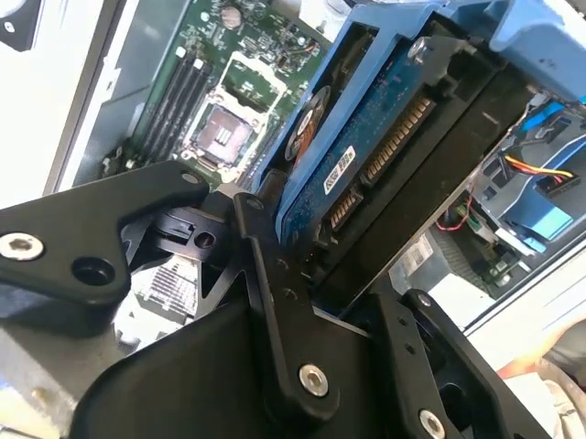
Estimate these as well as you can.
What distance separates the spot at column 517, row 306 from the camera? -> 34.8 centimeters.
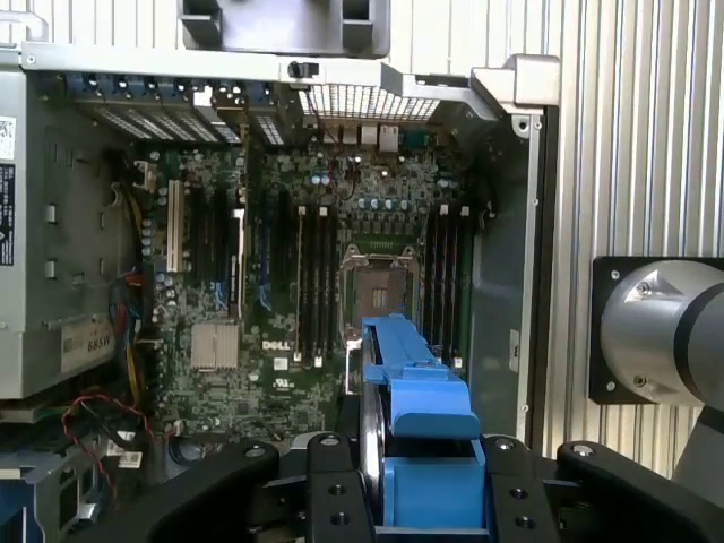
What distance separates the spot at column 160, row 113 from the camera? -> 33.5 centimeters.
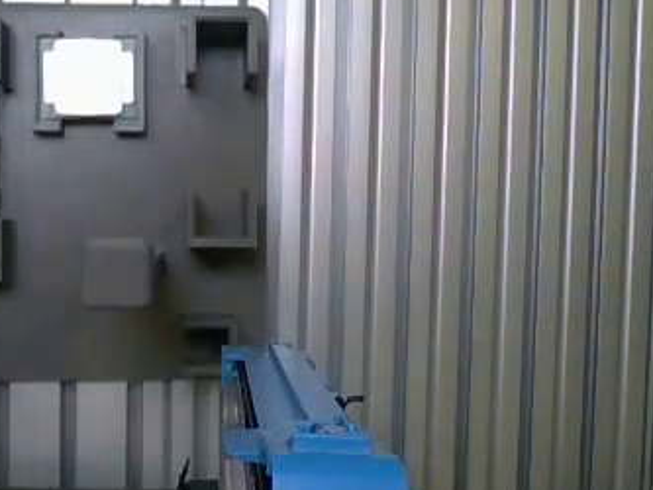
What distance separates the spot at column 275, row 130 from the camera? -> 46.0 centimeters.
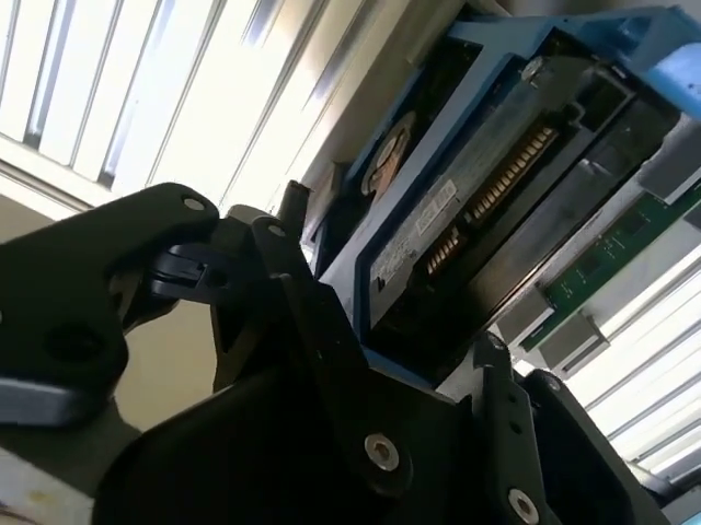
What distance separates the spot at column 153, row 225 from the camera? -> 8.5 centimeters.
